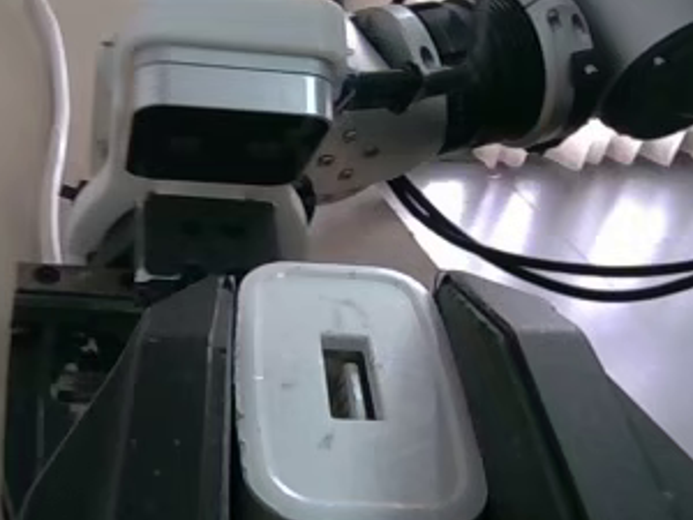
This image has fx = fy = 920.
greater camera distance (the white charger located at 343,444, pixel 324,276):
pixel 324,276
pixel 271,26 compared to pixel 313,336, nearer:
pixel 313,336
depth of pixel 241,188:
22 cm
